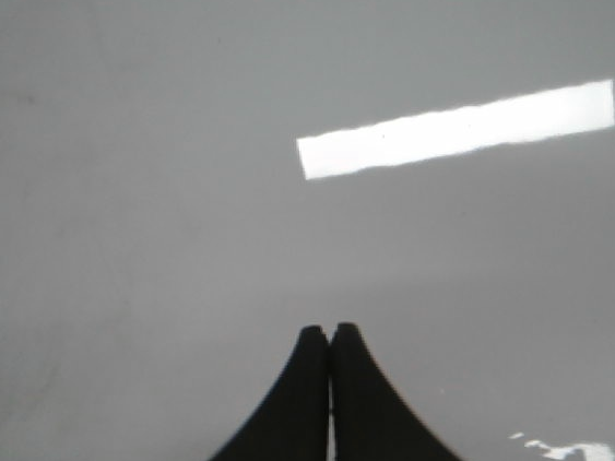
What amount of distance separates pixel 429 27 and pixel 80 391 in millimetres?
231

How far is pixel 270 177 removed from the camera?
253 millimetres

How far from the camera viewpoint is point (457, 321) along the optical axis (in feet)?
0.711

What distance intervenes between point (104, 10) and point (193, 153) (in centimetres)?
11.0

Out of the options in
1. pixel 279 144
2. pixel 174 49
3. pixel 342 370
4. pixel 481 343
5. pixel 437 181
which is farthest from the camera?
pixel 174 49

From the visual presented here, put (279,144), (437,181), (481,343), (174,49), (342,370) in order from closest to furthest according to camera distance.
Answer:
(342,370) < (481,343) < (437,181) < (279,144) < (174,49)

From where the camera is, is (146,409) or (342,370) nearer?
(342,370)

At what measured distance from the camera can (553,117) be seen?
23.1 cm

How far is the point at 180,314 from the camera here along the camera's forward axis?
24.4cm

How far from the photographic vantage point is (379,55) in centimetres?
25.7

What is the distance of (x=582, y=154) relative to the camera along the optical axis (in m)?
0.224

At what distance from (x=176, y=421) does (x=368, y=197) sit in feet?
0.416

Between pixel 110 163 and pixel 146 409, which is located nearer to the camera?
pixel 146 409

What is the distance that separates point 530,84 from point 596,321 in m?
0.107

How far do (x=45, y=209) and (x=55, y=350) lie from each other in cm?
7.1

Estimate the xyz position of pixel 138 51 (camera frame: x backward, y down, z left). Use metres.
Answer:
(-0.290, -0.096, 0.091)

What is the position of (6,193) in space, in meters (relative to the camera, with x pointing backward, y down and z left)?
(-0.282, -0.019, 0.154)

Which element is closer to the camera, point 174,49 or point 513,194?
point 513,194

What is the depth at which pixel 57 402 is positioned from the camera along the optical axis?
0.796 ft

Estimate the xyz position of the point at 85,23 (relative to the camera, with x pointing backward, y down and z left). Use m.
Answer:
(-0.304, -0.116, 0.124)

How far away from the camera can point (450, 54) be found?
24.9 centimetres

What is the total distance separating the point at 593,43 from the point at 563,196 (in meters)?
0.074

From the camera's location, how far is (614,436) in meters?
0.194
